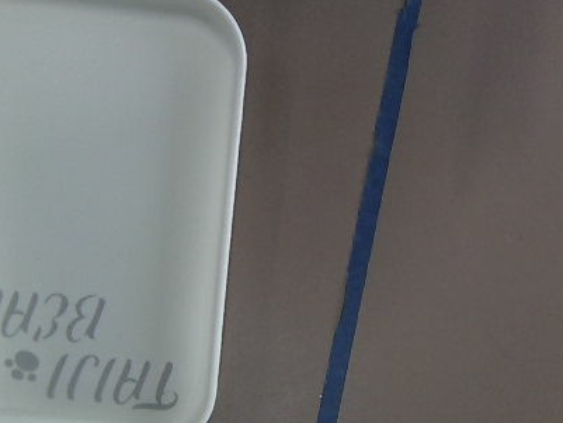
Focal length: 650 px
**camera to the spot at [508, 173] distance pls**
Approximately 32.1 centimeters

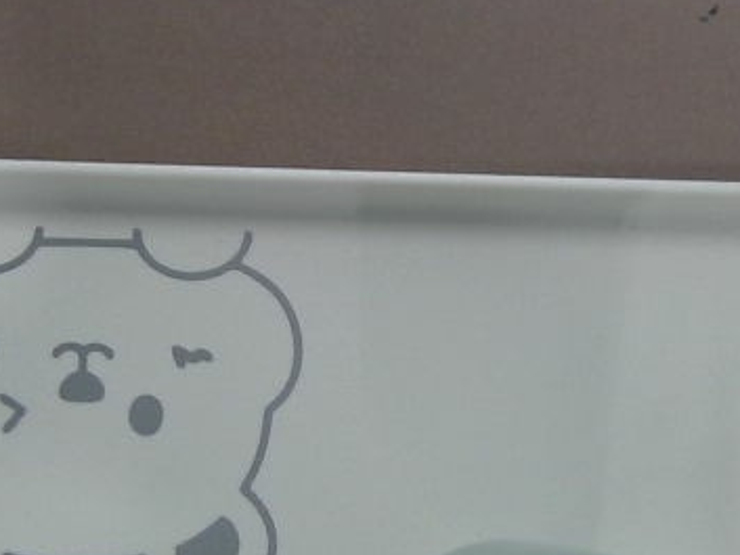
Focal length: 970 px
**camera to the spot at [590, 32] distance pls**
Approximately 24.4 centimeters

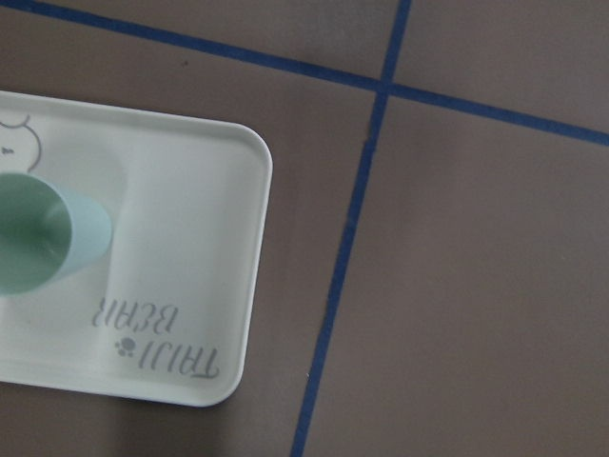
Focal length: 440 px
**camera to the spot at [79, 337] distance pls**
Approximately 35.0 centimeters

